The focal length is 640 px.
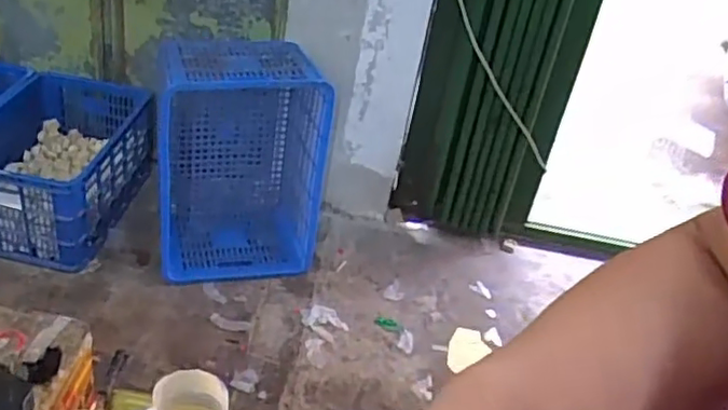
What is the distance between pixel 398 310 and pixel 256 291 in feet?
1.253

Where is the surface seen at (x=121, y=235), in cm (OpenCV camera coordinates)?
(-73.4, 9.6, 186.2)

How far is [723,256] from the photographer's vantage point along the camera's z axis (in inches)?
13.45

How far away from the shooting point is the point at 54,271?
5.488 feet

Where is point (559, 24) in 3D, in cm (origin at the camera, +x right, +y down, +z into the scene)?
(49.1, -47.2, 176.3)

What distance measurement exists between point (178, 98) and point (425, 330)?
0.879 m

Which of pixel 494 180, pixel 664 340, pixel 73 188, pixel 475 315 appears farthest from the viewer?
pixel 494 180

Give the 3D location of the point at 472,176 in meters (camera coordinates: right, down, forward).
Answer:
(0.314, -0.092, 2.045)

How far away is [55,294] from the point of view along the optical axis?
5.294 ft

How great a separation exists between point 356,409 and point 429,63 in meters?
0.915

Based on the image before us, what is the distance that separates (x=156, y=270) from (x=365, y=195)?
67.6 centimetres

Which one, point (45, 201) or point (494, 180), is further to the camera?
point (494, 180)

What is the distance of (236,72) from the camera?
1.499 meters

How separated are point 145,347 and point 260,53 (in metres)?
0.798

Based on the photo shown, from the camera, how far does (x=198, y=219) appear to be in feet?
6.069

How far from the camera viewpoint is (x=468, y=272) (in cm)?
198.9

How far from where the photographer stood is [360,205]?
6.726 ft

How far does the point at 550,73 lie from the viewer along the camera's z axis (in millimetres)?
1882

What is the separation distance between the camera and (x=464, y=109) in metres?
1.908

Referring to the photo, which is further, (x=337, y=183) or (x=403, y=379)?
(x=337, y=183)

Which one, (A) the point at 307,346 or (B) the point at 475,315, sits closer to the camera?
(A) the point at 307,346

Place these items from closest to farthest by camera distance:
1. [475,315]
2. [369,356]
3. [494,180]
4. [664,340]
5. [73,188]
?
[664,340] → [73,188] → [369,356] → [475,315] → [494,180]

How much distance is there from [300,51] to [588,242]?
106.0 cm
